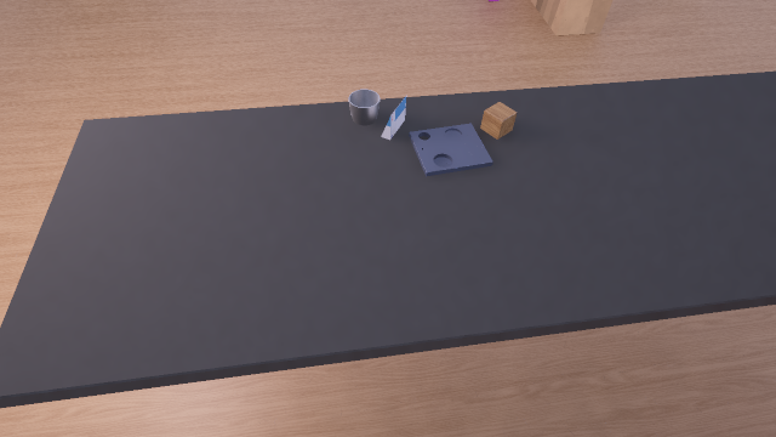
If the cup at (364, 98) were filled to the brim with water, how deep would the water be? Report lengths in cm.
4

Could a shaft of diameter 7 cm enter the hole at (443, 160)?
no

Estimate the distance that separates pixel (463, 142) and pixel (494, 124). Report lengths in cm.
6

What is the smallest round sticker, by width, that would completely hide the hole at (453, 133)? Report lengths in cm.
3

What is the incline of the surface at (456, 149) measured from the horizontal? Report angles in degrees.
0

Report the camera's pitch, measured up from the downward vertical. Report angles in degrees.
40

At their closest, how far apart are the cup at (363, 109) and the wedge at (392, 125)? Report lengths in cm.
3

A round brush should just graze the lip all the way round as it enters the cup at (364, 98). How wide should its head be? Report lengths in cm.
5

